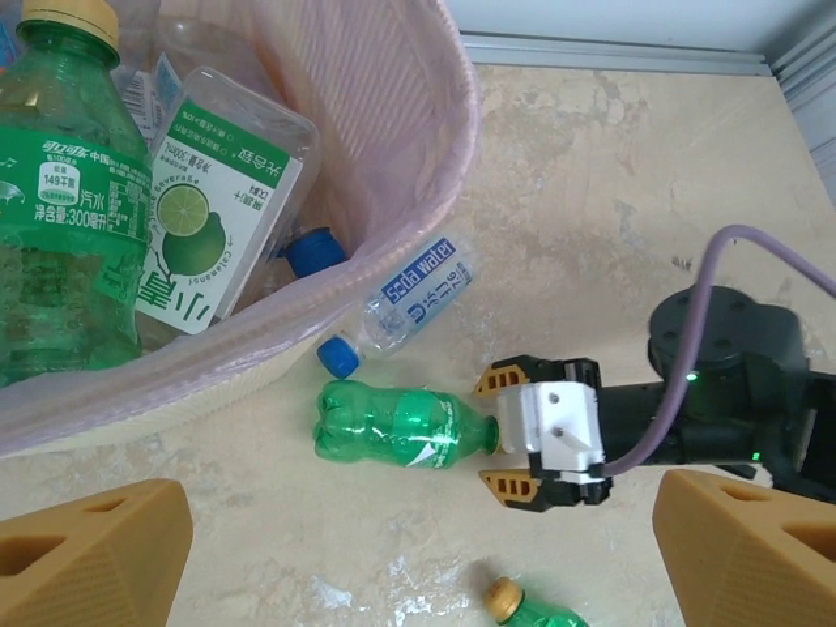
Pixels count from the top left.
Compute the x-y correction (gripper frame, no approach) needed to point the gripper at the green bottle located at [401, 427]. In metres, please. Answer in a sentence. Move 0.011 metres left and 0.172 metres down.
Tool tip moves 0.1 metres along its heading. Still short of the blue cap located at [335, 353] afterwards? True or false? True
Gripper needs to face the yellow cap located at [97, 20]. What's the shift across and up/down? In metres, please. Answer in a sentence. Jog 0.121 metres left and 0.087 metres up.
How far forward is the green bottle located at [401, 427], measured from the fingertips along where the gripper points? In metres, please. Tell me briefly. Around 0.231 metres to go.
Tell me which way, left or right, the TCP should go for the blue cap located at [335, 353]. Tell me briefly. Left for the blue cap located at [335, 353].
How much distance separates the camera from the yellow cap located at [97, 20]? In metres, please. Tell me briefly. 0.191 metres from the camera.
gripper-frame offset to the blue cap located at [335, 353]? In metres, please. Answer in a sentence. It's 0.063 metres left, 0.131 metres down and 0.269 metres forward in the gripper's frame.
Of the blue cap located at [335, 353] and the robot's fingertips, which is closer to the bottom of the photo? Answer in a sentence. The robot's fingertips are nearer the bottom of the photo than the blue cap located at [335, 353].
